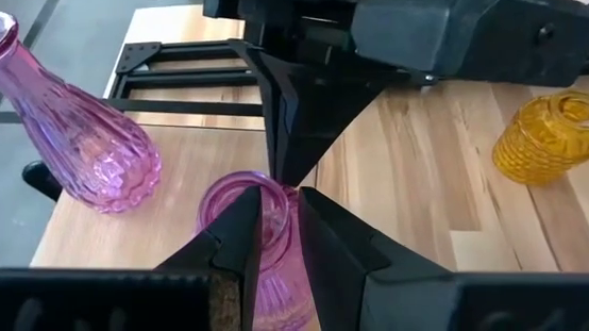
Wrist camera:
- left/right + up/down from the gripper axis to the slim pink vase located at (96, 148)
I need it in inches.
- left 4.3 inches / down 0.9 inches
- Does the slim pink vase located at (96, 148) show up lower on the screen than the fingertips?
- no
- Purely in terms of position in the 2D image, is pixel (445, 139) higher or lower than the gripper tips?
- higher
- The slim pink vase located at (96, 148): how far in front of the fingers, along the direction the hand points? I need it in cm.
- approximately 10.5 centimetres
